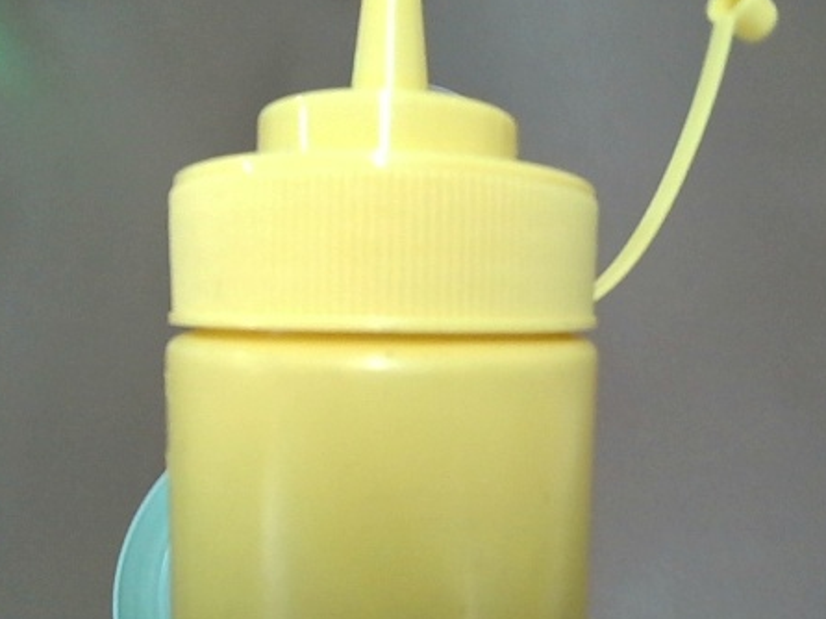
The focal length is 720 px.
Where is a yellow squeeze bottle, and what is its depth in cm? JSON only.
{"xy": [382, 367], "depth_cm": 7.9}
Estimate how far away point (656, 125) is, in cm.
55.6
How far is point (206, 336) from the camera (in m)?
0.086
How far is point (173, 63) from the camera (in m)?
0.686
